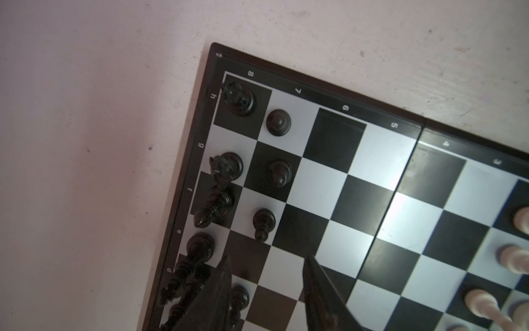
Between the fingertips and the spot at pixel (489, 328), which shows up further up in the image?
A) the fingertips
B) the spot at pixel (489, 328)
A) the fingertips
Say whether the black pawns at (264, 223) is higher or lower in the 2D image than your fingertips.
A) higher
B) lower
A) higher
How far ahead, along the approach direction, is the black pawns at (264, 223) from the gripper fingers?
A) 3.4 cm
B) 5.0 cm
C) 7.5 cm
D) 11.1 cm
A) 3.4 cm
